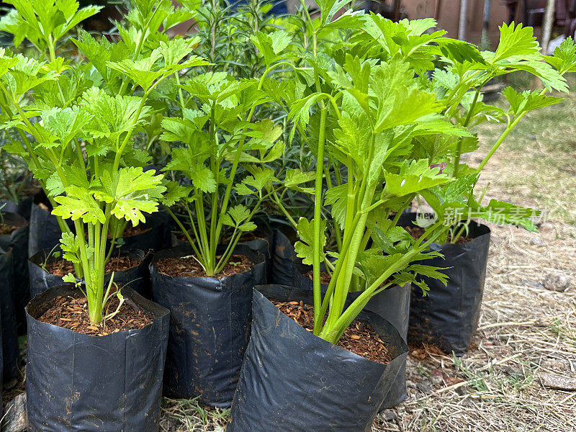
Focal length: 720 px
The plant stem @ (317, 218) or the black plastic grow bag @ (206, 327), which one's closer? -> the plant stem
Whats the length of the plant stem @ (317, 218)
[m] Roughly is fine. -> ~0.18 metres
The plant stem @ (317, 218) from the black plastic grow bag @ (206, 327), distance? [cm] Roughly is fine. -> ~19 centimetres
